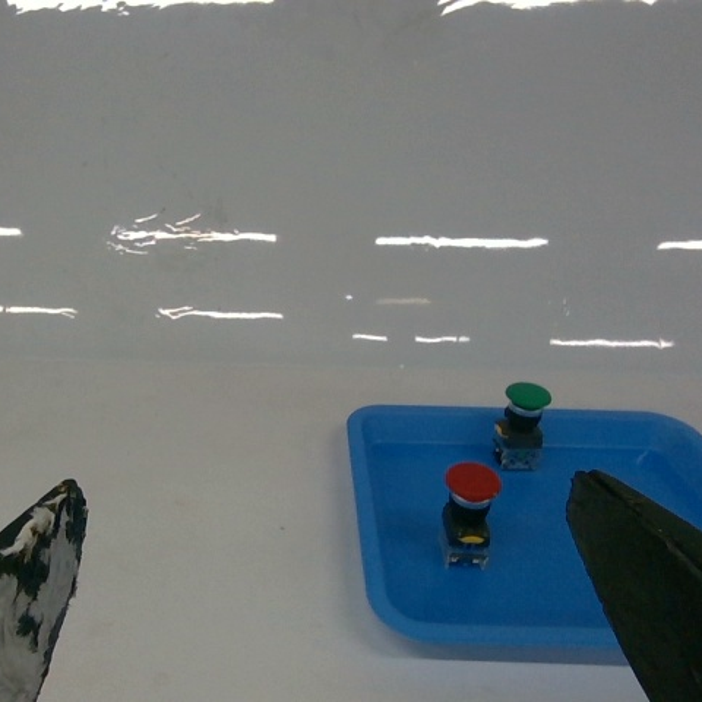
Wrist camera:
**How big is the gap between the gripper tips and the tray at pixel (x=414, y=593)? Tell me briefly.**
The tray at pixel (x=414, y=593) lies roughly 35.4 centimeters from the fingertips.

